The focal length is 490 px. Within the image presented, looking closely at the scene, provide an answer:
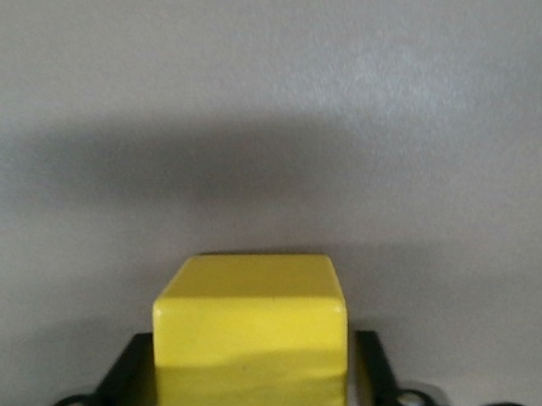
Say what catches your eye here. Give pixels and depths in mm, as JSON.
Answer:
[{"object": "yellow block", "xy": [250, 363], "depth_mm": 126}]

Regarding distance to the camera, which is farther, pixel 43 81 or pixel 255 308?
pixel 43 81

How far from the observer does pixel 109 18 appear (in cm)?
16.0

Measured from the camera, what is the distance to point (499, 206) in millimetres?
165

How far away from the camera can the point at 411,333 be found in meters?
0.173

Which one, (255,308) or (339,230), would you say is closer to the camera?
(255,308)

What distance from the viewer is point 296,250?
0.558 ft

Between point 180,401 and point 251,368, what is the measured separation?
0.020 metres

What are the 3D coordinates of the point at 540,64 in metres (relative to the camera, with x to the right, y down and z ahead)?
(0.090, -0.046, 0.157)

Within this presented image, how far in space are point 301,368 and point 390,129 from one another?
83 millimetres

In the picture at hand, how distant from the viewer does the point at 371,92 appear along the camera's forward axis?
16.0 cm

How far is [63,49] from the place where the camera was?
16.2 cm

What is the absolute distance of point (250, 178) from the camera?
16.6 centimetres

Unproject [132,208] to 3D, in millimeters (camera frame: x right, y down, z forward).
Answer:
(-47, 2, 169)

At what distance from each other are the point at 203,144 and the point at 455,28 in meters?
0.093

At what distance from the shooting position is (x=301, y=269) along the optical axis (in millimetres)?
150

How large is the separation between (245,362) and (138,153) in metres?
0.080
